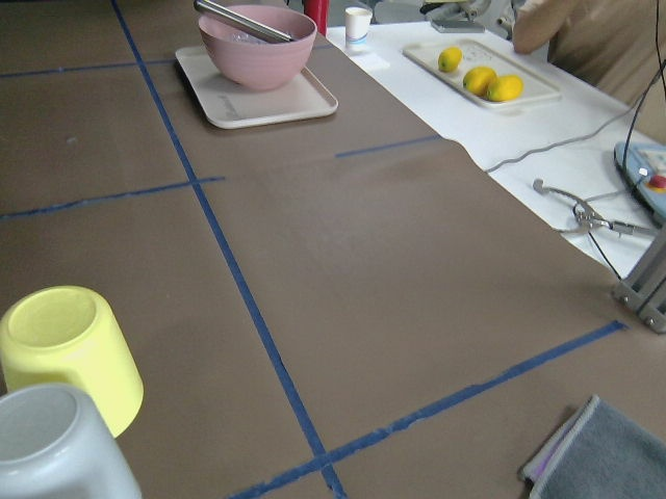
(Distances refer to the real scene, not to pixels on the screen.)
[request] Kindly provide the distance between the point at (592, 197) and the point at (281, 458). Use a full sentence.
[reply] The distance of the point at (592, 197) from the point at (281, 458) is about 75.5 centimetres.
[request] Is it the point at (183, 153) or the point at (626, 411) that's farther from the camera? Use a full sentence.
[reply] Looking at the point at (183, 153) and the point at (626, 411), the one further back is the point at (183, 153).
[request] How long would a straight line from the point at (497, 397) to the point at (183, 153) be? Use a full sentence.
[reply] As the crow flies, the point at (497, 397) to the point at (183, 153) is 51.1 centimetres.
[request] Which of the point at (623, 68) and the point at (497, 397) is the camera farther from? Use a full sentence.
[reply] In terms of distance to the camera, between the point at (623, 68) and the point at (497, 397) the larger belongs to the point at (623, 68).
[request] What depth would a depth sensor at the camera report for the point at (281, 458)? Use a full sentence.
[reply] The camera sees the point at (281, 458) at a depth of 37.6 centimetres.
[request] I need to know which of the point at (592, 197) and the point at (165, 285) is farther from the camera. Use a full sentence.
[reply] Of the point at (592, 197) and the point at (165, 285), the more remote from the camera is the point at (592, 197).
